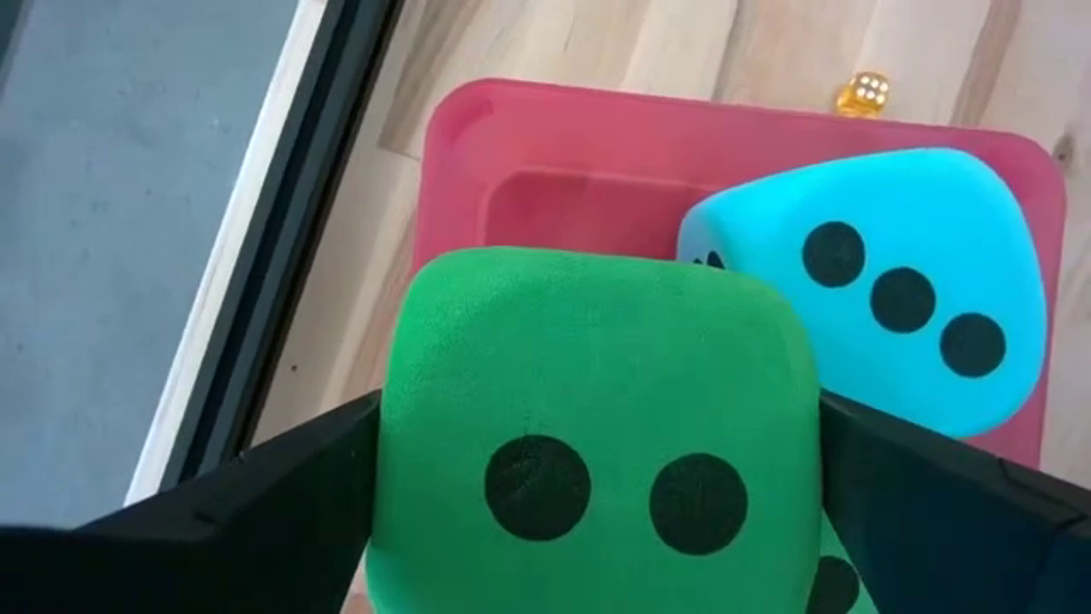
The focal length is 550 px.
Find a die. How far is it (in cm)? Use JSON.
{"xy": [883, 236], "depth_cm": 14.3}
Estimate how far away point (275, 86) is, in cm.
22.4
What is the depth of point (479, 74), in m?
0.228
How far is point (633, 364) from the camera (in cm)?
9.2
